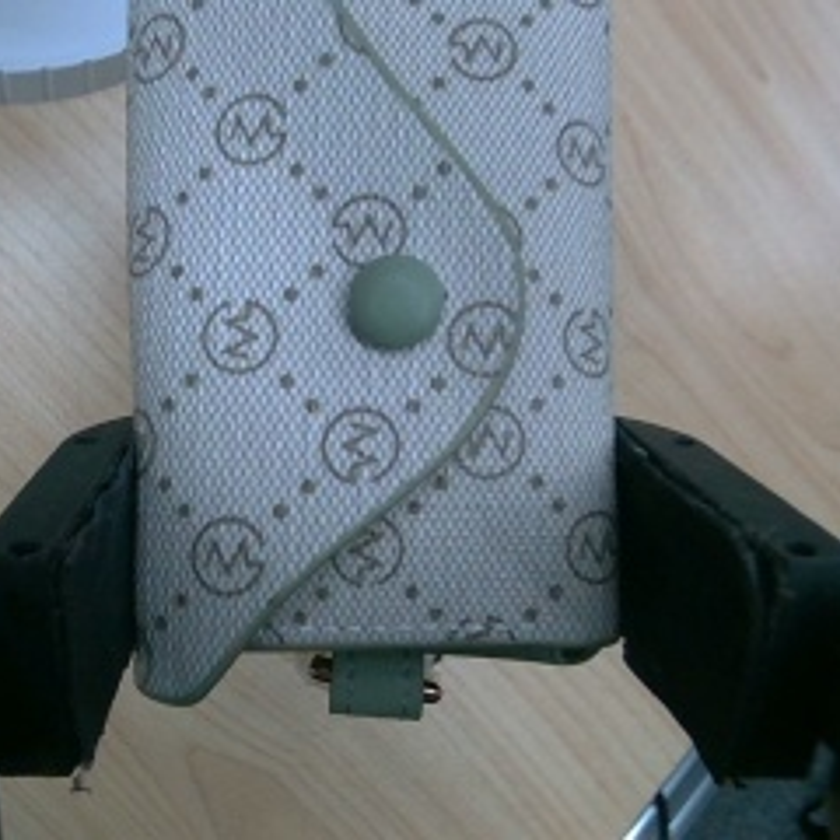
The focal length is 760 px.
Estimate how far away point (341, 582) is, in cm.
8.4
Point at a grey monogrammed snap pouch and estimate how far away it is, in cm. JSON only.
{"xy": [365, 330], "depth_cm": 8.2}
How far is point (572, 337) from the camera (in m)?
0.085
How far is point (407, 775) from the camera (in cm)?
20.6
